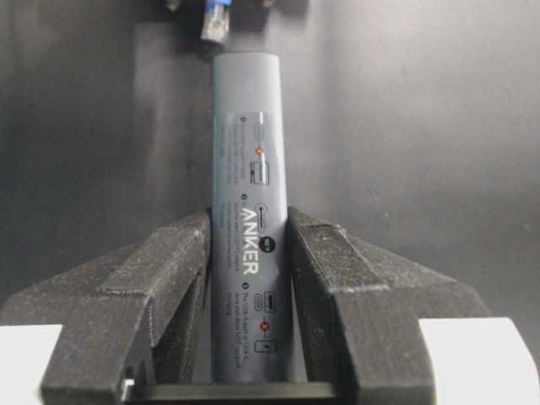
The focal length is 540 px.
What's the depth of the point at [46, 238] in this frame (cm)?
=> roughly 18.5 centimeters
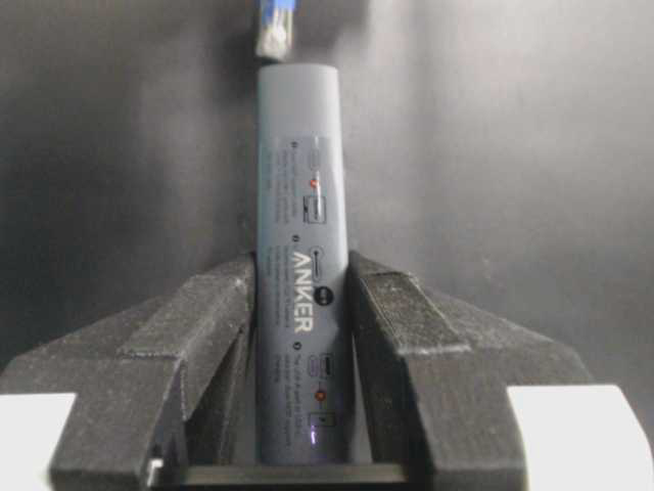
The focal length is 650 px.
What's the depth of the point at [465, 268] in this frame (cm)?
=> roughly 18.1 centimeters
